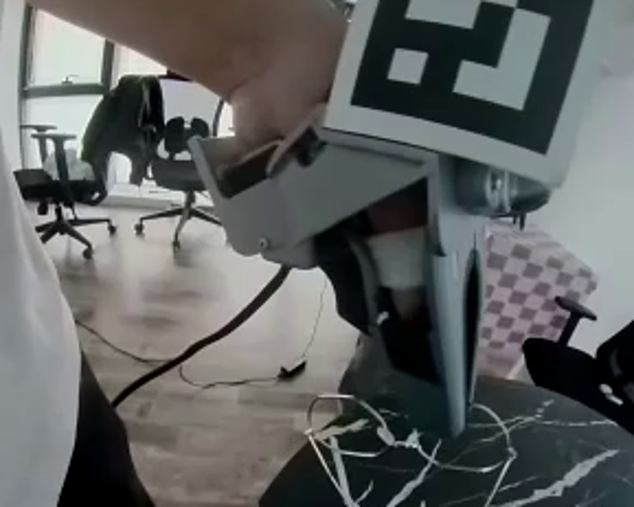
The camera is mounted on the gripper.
**How far into the scene is point (x=604, y=224), counting from the camera?
a) 12ft b) 8ft c) 17ft d) 6ft**
d

**Give the depth of point (x=589, y=255) relative to the camera.
a) 6ft b) 13ft**
a

**What's the distance from my viewpoint to point (x=595, y=203)?
a) 28ft b) 13ft c) 3ft d) 6ft**
d

**How do point (x=457, y=113) and point (x=518, y=492) compare, which is closer to the camera?
a) point (x=518, y=492) b) point (x=457, y=113)**
b

**Tell me which of point (x=253, y=209) and point (x=602, y=154) is more distant from the lens.
a) point (x=253, y=209) b) point (x=602, y=154)**
b

**How far are point (x=457, y=113) and point (x=589, y=255) from each other?
a) 1ft b) 8ft c) 4ft d) 2ft**
b

